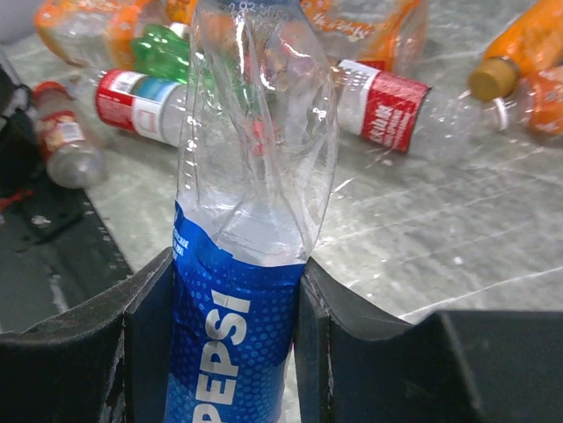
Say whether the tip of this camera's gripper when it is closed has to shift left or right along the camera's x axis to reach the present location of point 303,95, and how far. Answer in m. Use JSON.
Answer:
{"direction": "right", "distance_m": 0.024}

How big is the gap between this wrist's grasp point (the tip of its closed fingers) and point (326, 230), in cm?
20.6

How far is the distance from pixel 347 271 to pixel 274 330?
21.6 centimetres

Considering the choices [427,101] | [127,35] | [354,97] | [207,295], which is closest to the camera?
[207,295]

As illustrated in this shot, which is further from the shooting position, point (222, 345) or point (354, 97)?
point (354, 97)

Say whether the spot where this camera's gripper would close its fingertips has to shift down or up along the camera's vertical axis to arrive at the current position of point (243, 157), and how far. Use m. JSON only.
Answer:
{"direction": "up", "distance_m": 0.034}

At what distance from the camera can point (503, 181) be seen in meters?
0.361

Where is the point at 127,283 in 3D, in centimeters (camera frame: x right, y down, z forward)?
(-4.3, 2.0, 10.2)

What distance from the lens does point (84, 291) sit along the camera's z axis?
32.8 cm

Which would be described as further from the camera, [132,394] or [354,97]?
[354,97]

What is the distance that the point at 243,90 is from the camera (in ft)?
0.358

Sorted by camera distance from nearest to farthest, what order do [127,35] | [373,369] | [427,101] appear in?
[373,369] < [427,101] < [127,35]

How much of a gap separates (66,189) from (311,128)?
353 mm

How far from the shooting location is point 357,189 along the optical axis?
367mm

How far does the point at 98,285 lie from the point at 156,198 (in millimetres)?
99

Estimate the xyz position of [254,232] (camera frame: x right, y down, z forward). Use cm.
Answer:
(-0.8, 0.6, 11.2)

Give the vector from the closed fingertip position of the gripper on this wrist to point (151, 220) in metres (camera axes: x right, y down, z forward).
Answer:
(-0.110, -0.009, 0.216)

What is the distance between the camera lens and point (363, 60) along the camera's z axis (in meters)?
0.378

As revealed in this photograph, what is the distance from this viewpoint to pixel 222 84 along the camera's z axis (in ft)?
0.360

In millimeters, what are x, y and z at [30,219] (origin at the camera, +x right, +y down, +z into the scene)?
(-253, 8, 364)

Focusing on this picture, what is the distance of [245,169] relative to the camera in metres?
0.112

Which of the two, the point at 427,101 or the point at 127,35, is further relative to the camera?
the point at 127,35

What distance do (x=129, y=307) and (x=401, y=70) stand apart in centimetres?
38.8

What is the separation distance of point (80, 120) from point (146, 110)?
80 mm

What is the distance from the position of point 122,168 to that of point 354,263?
0.847 feet

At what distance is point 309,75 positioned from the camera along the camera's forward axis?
0.114 meters

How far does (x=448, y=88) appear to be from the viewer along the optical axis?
0.424 metres
